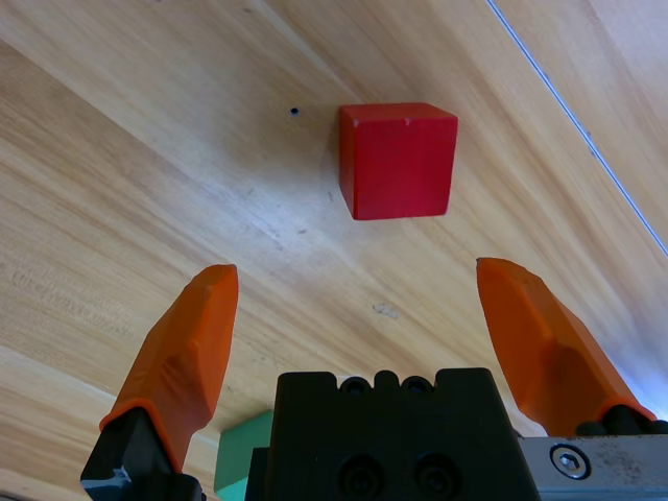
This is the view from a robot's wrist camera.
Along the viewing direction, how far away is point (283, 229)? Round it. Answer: 21 centimetres.
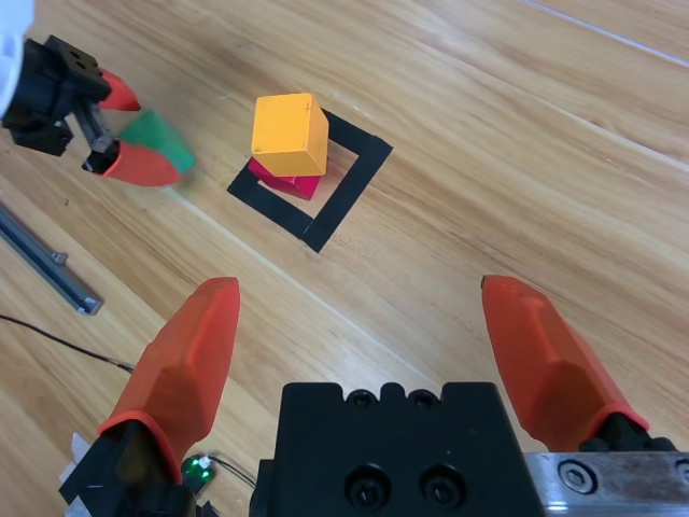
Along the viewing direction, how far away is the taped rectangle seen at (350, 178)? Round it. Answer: 34 centimetres.
